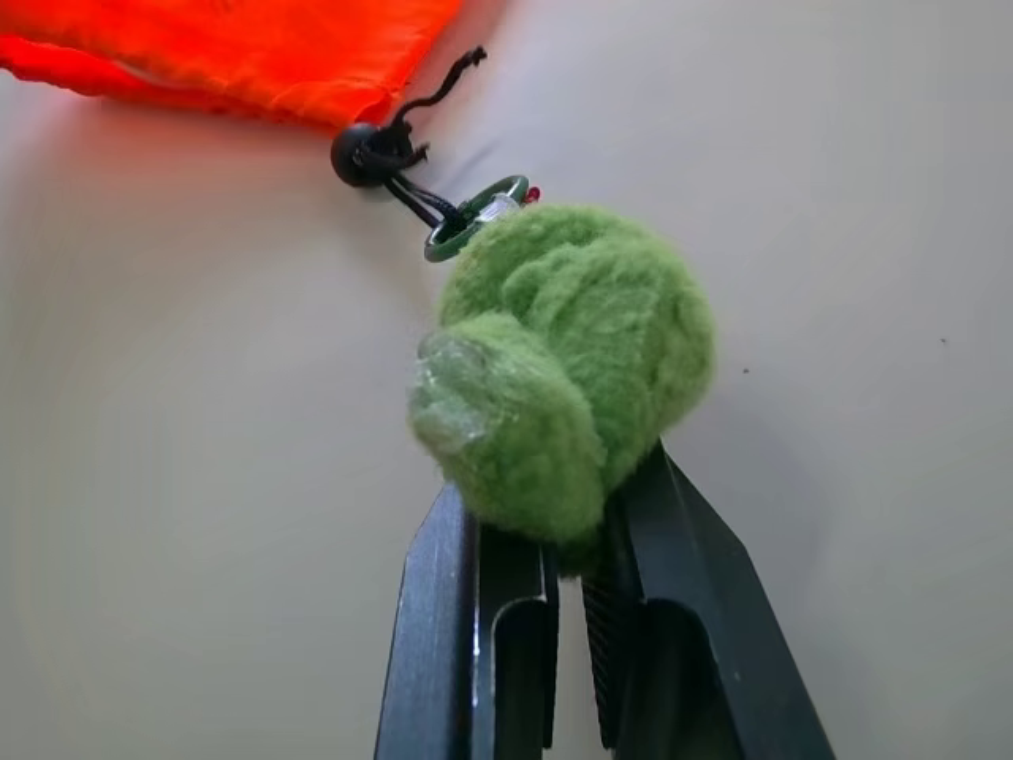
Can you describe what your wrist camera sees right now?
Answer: A fuzzy green object sits at the tips of two dark gripper jaws, over a plain pale surface. Just beyond it is a small green ring with a black cord looped through it. The cord leads past a round black bead to a bright orange piece of fabric in the upper left.
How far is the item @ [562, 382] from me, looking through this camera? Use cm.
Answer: 6.6
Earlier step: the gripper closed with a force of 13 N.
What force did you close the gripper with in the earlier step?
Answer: I closed the gripper with a force of 13 N.
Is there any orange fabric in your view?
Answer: Yes, there is bright orange fabric in the upper left.
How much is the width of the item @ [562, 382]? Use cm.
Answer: 3.3
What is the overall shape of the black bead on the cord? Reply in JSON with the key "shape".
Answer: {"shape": "round"}
